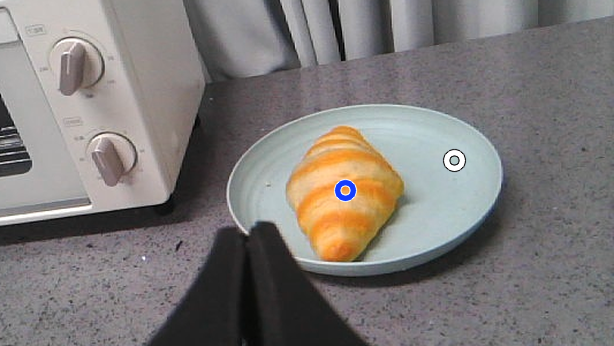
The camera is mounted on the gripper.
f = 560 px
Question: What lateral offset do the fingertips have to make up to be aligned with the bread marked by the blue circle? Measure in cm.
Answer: Right 6.7 cm

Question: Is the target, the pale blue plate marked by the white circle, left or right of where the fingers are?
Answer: Right

